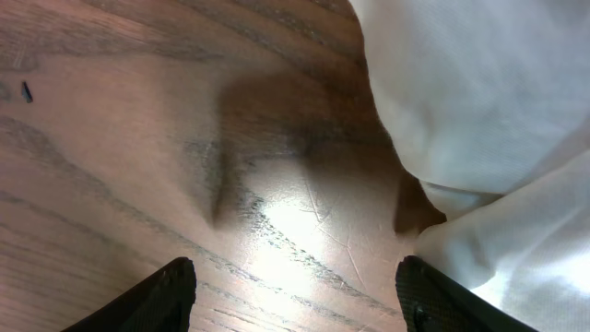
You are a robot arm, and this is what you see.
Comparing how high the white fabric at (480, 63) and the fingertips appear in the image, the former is higher.
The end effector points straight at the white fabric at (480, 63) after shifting 52 mm right and 62 mm up.
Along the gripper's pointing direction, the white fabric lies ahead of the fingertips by 17 mm.
